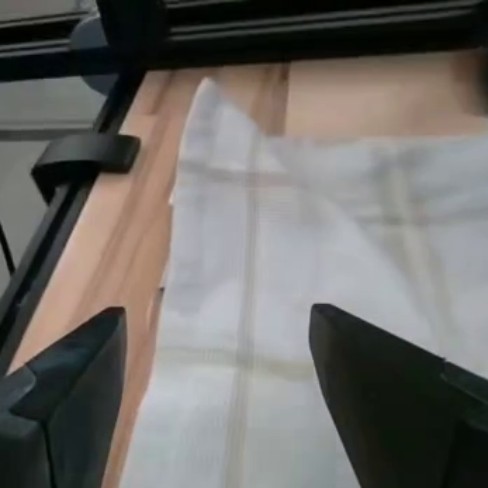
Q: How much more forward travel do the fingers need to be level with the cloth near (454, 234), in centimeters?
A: 7.6 centimeters.
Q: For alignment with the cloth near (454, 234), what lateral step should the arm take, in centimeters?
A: 9.9 centimeters right.
